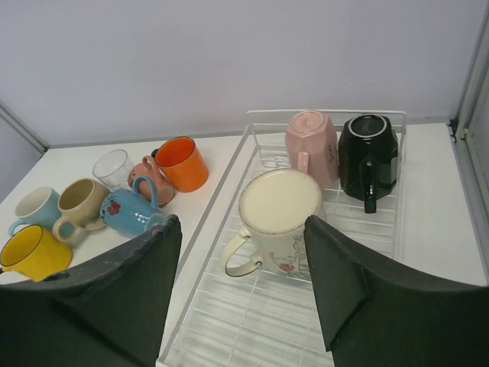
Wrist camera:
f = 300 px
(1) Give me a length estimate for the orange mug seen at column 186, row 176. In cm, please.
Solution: 11.5
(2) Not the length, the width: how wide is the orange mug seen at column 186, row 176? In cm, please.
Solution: 8.2
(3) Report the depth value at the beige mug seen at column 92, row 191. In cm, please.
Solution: 59.0
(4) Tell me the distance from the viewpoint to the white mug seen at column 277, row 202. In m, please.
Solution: 0.352
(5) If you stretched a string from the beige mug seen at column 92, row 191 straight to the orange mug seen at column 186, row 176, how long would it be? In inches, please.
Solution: 7.4
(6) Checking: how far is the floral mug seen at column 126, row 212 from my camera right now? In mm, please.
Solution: 547
